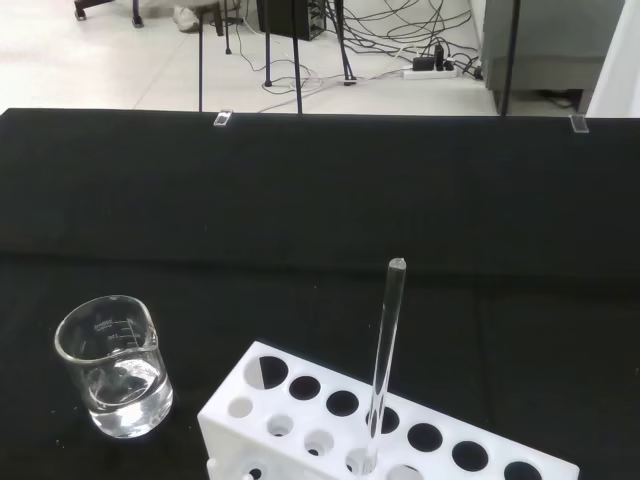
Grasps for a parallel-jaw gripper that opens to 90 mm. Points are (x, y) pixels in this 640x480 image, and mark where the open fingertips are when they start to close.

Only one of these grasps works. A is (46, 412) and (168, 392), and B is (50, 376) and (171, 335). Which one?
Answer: B

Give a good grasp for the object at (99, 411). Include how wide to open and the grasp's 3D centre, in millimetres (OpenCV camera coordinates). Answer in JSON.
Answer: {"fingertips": [[50, 377], [168, 328]], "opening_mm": 90, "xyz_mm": [-162, 85, 472]}

